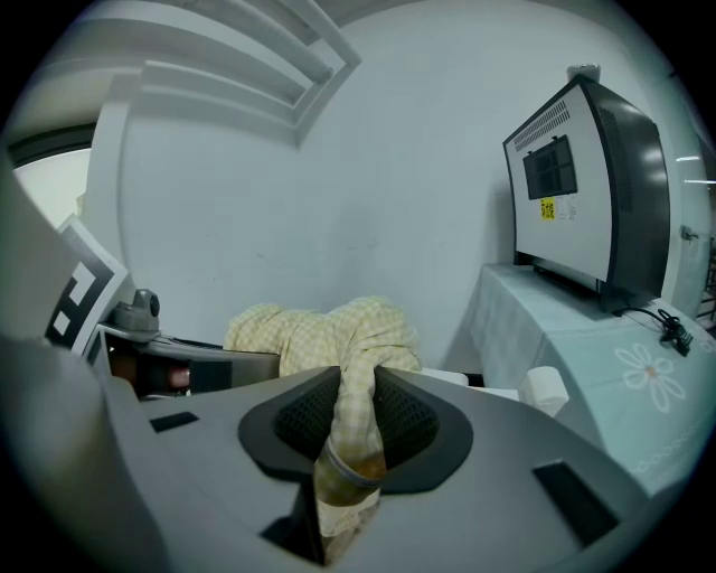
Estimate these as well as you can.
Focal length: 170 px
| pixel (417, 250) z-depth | 767 mm. |
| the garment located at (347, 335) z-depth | 114 mm. |
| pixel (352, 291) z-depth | 1004 mm. |
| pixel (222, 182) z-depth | 536 mm. |
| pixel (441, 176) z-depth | 614 mm. |
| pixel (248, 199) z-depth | 654 mm. |
